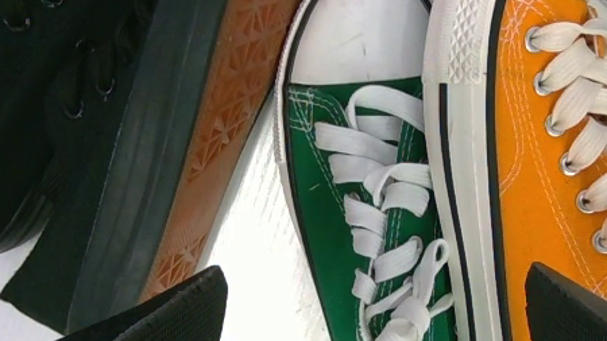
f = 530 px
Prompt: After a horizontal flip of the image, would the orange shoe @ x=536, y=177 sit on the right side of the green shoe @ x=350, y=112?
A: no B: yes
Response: A

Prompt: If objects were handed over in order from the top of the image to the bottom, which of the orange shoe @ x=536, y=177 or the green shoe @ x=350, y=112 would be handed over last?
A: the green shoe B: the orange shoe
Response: B

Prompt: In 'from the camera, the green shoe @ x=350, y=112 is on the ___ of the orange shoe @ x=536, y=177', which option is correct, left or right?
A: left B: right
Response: A

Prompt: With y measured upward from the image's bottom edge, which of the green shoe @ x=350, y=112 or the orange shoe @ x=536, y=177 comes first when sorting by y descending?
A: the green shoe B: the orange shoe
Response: A

